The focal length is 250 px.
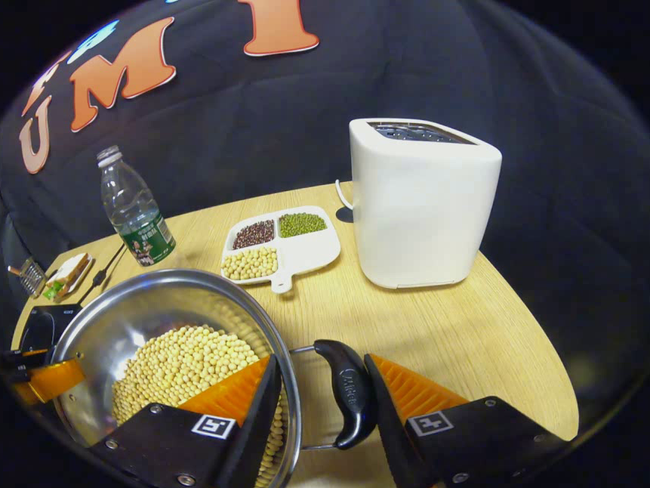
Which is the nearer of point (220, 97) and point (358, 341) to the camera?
point (358, 341)

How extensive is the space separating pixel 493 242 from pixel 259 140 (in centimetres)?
68.2

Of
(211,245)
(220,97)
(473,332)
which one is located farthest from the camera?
(220,97)

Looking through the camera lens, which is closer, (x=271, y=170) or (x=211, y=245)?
(x=211, y=245)

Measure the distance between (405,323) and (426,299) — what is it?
0.04 metres

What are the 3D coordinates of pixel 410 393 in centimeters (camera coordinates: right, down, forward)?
(4.0, 7.8, 8.7)

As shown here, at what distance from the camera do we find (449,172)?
14.8 centimetres

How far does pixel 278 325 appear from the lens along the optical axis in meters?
0.21

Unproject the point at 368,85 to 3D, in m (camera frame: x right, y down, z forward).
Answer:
(0.099, -0.403, 0.426)

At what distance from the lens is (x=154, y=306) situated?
0.19 metres

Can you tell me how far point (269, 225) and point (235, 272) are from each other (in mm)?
111

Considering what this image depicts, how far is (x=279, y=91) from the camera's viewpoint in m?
0.41

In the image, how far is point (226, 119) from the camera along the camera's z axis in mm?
428

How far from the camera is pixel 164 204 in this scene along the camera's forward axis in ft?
1.67

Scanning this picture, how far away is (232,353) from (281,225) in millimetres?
218

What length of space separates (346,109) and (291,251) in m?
0.40

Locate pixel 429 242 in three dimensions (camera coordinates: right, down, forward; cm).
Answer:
(8.6, -0.2, 18.6)

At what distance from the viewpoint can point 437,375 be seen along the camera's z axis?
14.7cm

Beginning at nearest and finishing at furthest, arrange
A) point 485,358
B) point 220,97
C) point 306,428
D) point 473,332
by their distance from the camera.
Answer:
point 306,428 → point 485,358 → point 473,332 → point 220,97

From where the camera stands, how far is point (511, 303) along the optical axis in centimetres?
18.6

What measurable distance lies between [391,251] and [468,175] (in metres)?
0.10

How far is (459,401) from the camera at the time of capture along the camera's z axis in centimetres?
7.0
